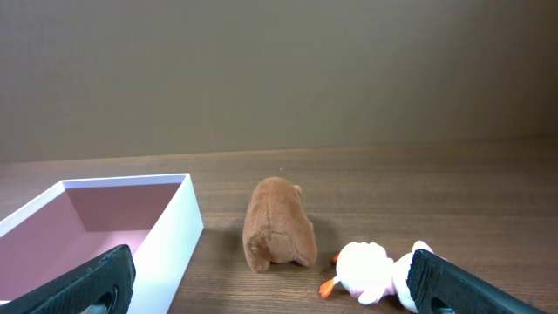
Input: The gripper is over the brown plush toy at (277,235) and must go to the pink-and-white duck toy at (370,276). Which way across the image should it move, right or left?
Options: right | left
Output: right
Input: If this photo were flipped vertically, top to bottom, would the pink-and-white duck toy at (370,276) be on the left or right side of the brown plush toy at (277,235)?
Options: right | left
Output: right
